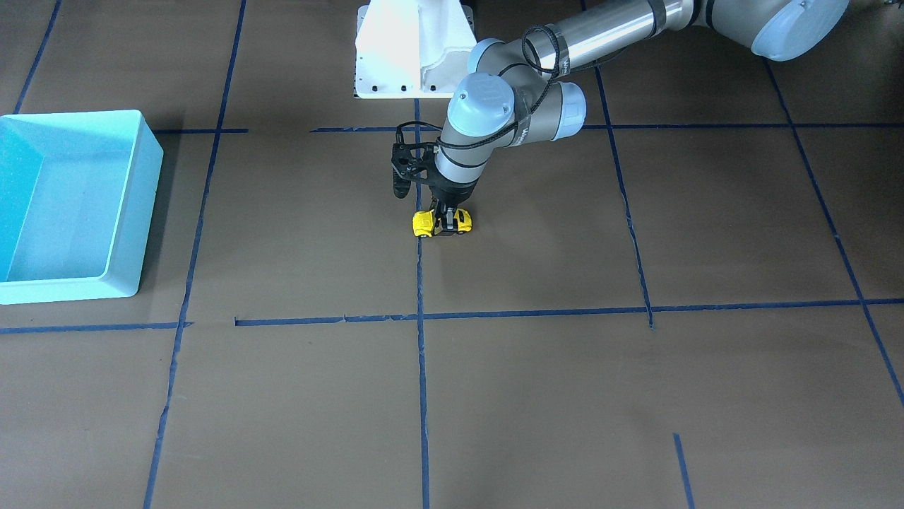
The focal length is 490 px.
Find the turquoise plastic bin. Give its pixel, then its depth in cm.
(80, 191), 89.6 cm
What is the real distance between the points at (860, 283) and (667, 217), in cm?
36.0
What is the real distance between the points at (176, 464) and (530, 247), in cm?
66.4
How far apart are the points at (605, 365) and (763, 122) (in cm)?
66.6
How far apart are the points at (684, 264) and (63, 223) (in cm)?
111.8
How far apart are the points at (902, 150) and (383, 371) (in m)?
1.161
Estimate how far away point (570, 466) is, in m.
0.748
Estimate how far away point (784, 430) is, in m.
0.783
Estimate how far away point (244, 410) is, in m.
0.760
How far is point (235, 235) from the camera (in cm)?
88.1
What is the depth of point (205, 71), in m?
1.027
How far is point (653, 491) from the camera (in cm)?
73.0
